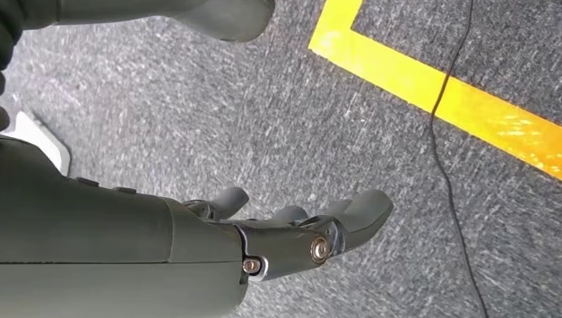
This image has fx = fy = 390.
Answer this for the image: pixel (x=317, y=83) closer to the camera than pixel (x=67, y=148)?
Yes

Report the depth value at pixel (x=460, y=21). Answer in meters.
Around 0.581 meters

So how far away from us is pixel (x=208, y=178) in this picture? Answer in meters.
Around 0.938 meters

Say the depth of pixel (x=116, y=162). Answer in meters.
Around 1.138 meters

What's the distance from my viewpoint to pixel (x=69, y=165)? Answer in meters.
Around 1.293 meters

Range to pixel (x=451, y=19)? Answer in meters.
Around 0.588 meters

